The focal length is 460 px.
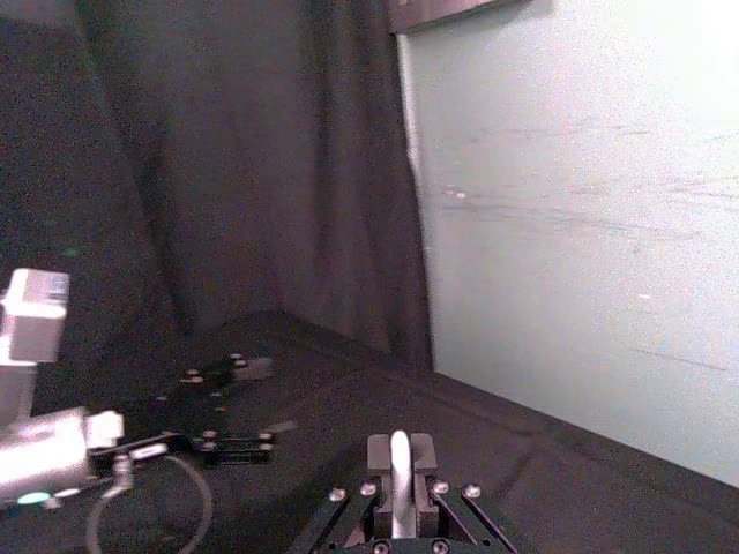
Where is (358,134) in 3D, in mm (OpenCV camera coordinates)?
(-20, -270, 856)

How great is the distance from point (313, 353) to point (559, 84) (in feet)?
1.801

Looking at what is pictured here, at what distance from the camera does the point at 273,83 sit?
0.783m

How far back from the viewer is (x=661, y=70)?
58.1 centimetres

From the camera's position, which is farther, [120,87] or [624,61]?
[120,87]

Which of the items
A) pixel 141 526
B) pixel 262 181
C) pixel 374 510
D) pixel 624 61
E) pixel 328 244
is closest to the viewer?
pixel 374 510

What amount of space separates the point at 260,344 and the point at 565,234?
0.529m

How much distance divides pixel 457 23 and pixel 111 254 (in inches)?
26.76

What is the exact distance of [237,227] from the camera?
2.730 feet

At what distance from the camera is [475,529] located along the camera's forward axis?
114mm

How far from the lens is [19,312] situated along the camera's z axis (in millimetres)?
245

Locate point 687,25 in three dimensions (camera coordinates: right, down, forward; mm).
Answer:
(389, -307, 551)

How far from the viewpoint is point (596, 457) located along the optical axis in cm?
43.1

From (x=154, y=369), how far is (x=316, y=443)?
354 mm

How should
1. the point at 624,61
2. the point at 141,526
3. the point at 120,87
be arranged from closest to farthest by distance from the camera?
the point at 141,526
the point at 624,61
the point at 120,87

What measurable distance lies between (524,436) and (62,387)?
2.228 ft

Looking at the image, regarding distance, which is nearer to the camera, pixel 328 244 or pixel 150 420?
pixel 150 420

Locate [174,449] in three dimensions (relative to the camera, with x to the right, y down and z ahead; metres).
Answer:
(-0.154, 0.136, 0.358)

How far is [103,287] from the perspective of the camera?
0.716 metres

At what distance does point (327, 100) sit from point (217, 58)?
197mm

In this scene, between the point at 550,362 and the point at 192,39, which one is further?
the point at 550,362

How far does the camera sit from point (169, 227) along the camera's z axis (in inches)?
30.07

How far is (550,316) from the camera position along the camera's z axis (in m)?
0.801
